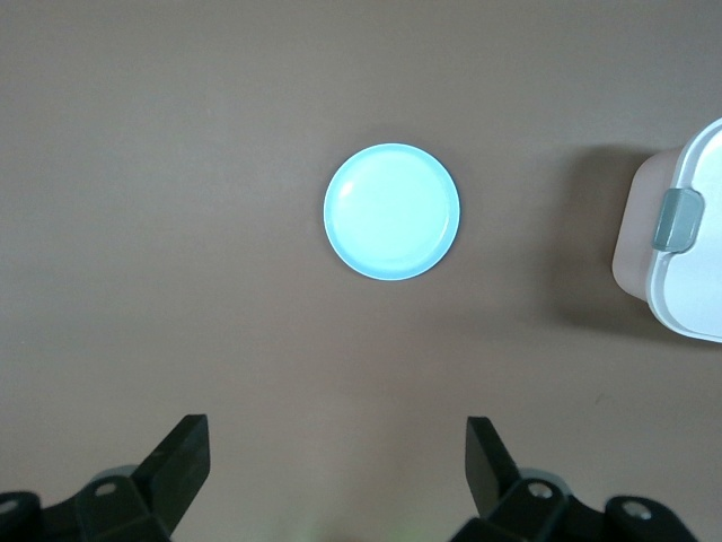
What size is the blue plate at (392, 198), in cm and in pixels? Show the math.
Physical span ≈ 18.5 cm
Edge pixels: (392, 143), (392, 279)
Span in pixels = 279 - 143 = 136 px
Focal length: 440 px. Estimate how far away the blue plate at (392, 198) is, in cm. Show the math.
Depth = focal length * physical span / span in pixels = 440 * 18.5 / 136 = 59.9 cm
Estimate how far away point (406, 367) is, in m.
0.651
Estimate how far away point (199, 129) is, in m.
0.612
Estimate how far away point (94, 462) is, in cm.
70.0
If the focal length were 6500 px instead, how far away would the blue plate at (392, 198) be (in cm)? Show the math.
Depth = focal length * physical span / span in pixels = 6500 * 18.5 / 136 = 884.2 cm
